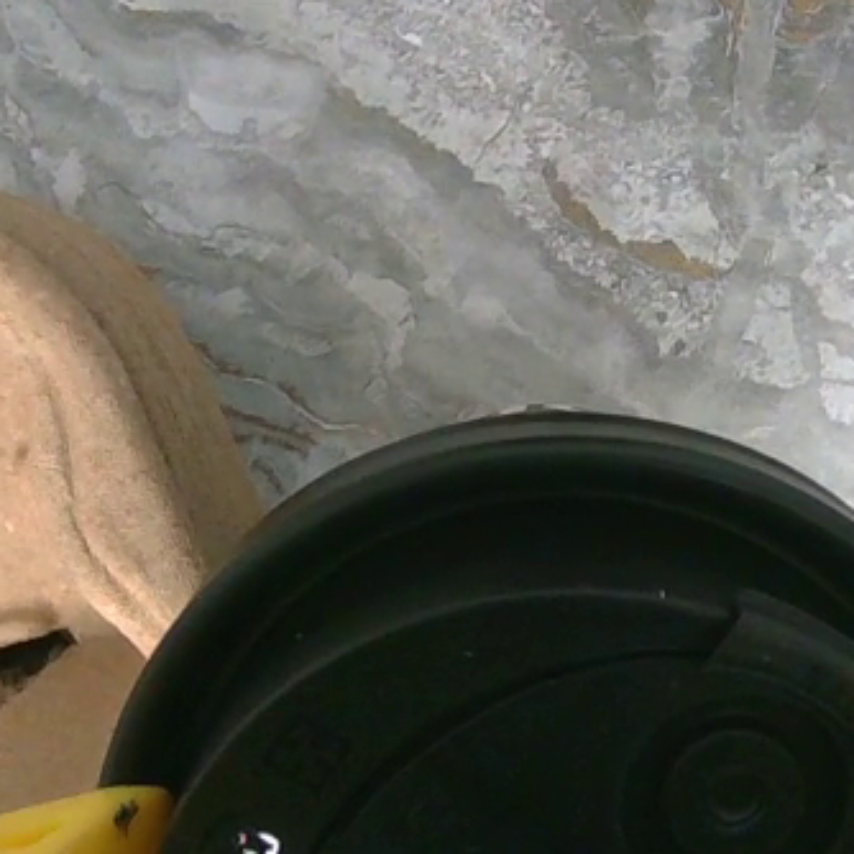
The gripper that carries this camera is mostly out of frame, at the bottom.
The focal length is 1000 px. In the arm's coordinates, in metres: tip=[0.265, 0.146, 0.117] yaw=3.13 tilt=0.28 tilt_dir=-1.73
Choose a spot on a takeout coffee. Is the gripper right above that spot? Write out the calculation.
Takeout coffee: at (545, 727)
Where the gripper would land: (584, 824)
Error right in the picture: about -0.003 m
Error up in the picture: about 0.016 m
Picture right, in the arm's axes = (cos(yaw), sin(yaw)) = (cos(3.13), sin(3.13)) = (-1.000, 0.012)
Picture up, in the arm's axes = (-sin(yaw), cos(yaw)) = (-0.012, -1.000)
Move = error right * picture right + error up * picture up = -0.003 * (-1.000, 0.012) + 0.016 * (-0.012, -1.000) = (0.003, -0.016) m
New position = tip + move = (0.265, 0.146) + (0.003, -0.016) = (0.268, 0.130) m
Length of the move = sqrt(0.003^2 + (-0.016)^2) = 0.016 m
Lined up (within 0.02 m)? 0.016 < 0.02, so yes
